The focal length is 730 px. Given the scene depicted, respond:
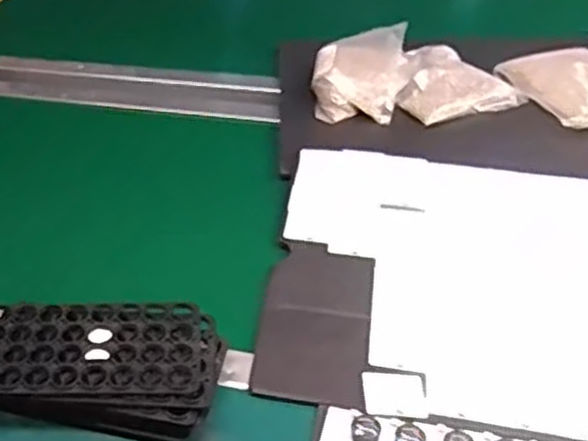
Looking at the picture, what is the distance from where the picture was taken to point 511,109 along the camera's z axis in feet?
3.206

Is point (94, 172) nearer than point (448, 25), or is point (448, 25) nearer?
point (94, 172)

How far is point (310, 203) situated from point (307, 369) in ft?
0.749

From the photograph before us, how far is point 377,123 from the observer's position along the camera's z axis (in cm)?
95.2

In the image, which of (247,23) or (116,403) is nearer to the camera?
(116,403)

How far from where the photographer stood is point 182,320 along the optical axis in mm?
617

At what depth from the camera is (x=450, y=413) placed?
621mm

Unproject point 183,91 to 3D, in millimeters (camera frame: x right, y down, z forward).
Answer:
(-156, -180, 1012)

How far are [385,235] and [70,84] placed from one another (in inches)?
20.59

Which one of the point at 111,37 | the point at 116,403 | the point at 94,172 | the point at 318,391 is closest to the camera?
the point at 116,403

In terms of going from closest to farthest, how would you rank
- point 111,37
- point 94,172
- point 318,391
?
point 318,391, point 94,172, point 111,37

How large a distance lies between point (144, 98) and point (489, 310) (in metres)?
0.546

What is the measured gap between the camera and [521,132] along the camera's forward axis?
36.86 inches

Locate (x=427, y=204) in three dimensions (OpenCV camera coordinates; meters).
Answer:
(0.138, -0.016, 0.830)

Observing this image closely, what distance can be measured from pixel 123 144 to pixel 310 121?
0.253 meters

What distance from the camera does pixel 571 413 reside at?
625mm

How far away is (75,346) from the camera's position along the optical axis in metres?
0.591

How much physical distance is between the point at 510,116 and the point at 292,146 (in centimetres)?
26.3

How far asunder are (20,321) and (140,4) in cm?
94.2

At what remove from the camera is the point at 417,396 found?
63.2 cm

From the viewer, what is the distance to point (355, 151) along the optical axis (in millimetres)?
903

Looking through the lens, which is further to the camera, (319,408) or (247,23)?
(247,23)

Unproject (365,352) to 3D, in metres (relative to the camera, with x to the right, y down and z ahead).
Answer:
(0.059, 0.117, 0.661)
